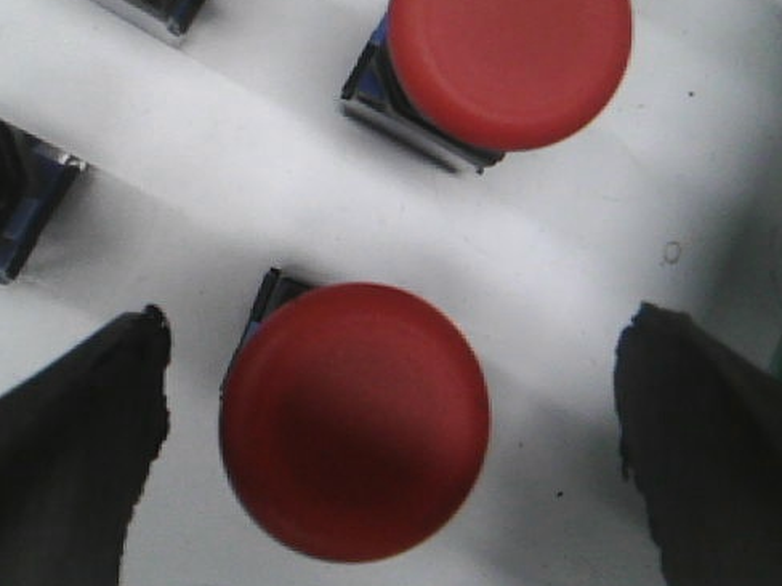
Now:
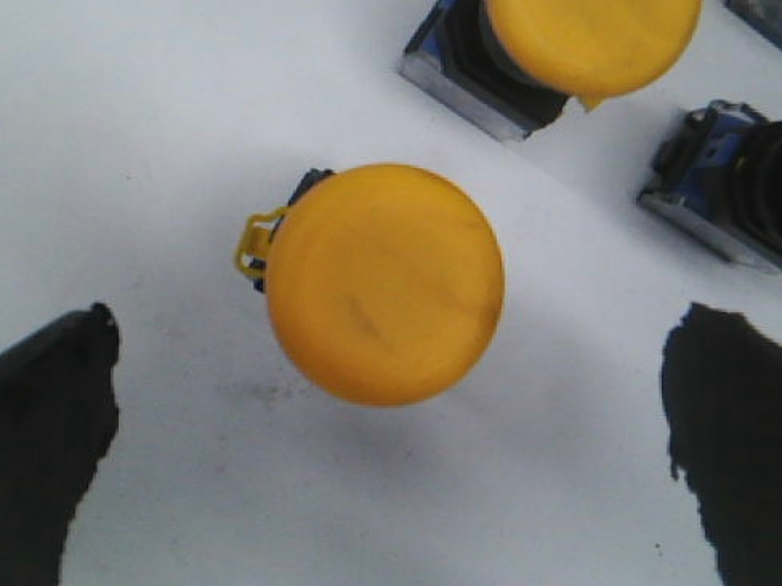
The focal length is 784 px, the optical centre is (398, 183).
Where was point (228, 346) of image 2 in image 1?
out of view
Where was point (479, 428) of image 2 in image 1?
hidden
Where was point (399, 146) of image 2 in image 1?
[58, 60]
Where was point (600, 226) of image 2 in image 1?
[302, 138]
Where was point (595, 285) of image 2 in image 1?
[299, 204]
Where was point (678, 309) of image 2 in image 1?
[399, 225]
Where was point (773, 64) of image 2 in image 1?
out of view
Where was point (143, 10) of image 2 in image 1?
out of view
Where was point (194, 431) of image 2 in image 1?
out of view
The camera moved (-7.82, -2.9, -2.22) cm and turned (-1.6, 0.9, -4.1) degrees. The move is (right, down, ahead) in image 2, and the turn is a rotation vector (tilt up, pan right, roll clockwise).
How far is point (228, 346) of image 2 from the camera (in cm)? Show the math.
Match in image 1: out of view, so can't triangulate
Depth ≈ 19.0 cm
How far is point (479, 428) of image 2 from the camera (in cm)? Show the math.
Match in image 1: hidden, so can't triangulate
Depth ≈ 20.0 cm
